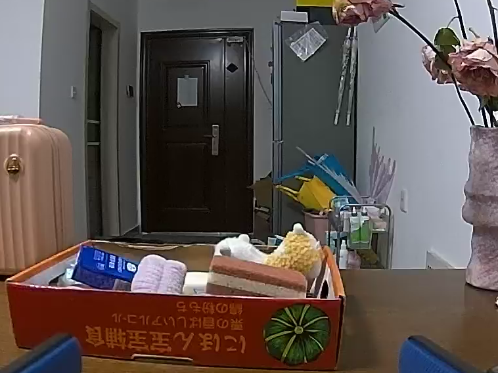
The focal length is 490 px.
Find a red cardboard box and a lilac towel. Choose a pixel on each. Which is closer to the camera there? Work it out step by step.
Red cardboard box: at (133, 326), depth ≈ 43.8 cm
Lilac towel: at (161, 276), depth ≈ 51.7 cm
Compare the depths: 43.8 < 51.7
Closer: red cardboard box
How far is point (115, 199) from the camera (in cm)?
434.9
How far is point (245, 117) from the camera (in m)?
4.958
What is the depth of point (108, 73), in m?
4.219
